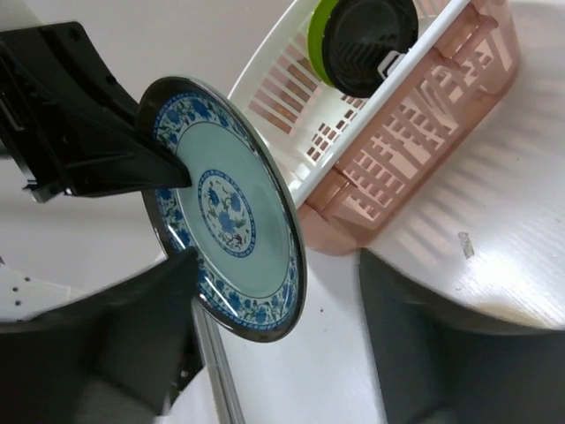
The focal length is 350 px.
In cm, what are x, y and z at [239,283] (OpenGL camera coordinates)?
(-3.0, -4.3, -20.4)

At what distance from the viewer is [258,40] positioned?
2.356 feet

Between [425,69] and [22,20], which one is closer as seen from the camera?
[22,20]

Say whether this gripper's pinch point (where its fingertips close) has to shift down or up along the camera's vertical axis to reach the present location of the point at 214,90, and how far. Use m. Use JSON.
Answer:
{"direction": "up", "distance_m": 0.068}

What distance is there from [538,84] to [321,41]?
0.26 metres

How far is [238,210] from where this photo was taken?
181mm

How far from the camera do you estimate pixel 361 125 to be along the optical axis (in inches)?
12.41

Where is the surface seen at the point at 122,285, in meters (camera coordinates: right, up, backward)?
(-0.047, -0.021, -0.097)

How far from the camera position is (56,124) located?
8.23 inches

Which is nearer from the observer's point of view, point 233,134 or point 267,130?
point 233,134

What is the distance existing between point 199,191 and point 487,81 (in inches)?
13.32

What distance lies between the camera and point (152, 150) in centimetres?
20.8

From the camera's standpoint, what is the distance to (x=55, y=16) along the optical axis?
1.908 ft

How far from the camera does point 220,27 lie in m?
0.68

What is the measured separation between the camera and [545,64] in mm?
383

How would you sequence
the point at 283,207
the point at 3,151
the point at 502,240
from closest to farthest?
the point at 283,207
the point at 3,151
the point at 502,240

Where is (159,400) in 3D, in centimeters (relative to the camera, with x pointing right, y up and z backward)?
(-3.8, -5.5, -9.9)

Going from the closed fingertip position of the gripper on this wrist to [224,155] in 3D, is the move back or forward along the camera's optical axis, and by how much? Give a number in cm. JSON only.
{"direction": "forward", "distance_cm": 2.4}

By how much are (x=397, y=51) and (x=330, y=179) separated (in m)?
0.29

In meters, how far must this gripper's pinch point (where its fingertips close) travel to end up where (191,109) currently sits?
0.09

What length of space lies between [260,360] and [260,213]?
1.361 feet

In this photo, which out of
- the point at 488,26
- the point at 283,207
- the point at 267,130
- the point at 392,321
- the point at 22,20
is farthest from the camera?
the point at 267,130

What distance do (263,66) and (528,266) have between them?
0.46m

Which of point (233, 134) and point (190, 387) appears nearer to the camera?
point (233, 134)

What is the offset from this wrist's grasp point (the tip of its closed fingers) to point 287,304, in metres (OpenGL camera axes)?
(0.005, -0.026, -0.017)

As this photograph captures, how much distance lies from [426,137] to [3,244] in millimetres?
869

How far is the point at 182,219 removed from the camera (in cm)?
23.3
